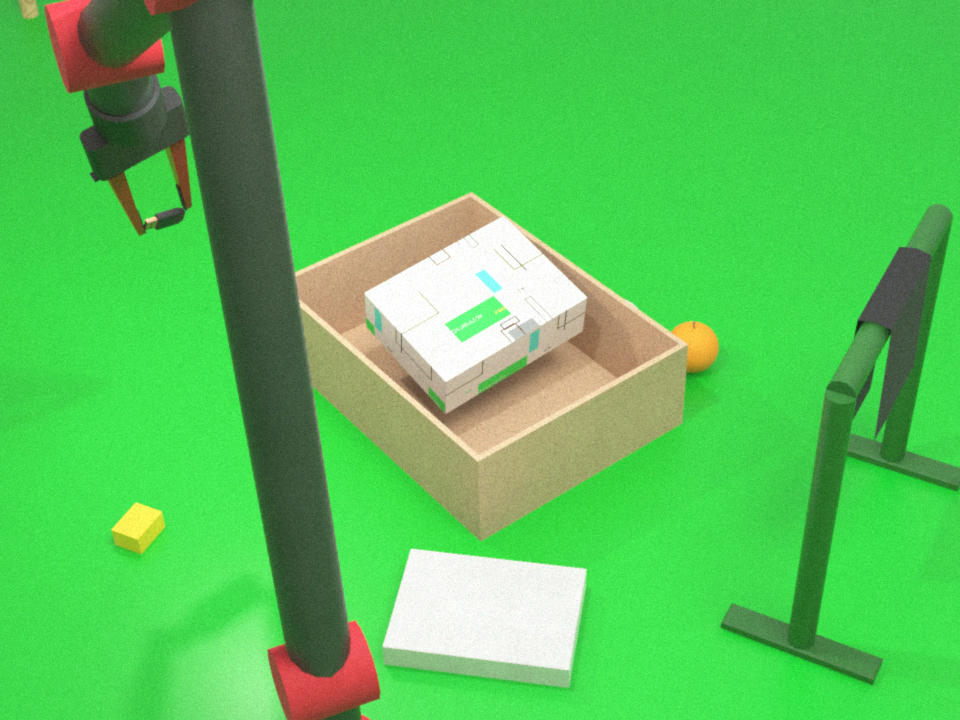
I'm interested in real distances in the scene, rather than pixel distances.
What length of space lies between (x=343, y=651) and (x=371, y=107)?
4.066 feet

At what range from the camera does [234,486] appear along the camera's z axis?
178.4 cm

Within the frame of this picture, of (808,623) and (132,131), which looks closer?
(132,131)

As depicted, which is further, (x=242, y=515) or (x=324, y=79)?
(x=324, y=79)

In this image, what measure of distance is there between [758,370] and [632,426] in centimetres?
22.2

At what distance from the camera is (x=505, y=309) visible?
179.9 cm

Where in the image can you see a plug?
(165, 219)

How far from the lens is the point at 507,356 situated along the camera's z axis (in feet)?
5.860

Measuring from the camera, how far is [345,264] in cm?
192.8

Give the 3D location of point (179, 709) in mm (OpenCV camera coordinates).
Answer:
(-296, 344, 1545)

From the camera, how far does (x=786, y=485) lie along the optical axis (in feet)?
5.779

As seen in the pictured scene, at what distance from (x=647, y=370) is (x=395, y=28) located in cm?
108.1

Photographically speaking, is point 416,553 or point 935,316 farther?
point 935,316

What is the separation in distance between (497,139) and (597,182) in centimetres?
18.6

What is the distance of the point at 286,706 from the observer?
4.500 feet

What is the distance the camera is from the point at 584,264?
6.856 feet

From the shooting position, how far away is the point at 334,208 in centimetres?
220.6

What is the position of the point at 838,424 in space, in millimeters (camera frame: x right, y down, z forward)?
(313, 56, 1371)
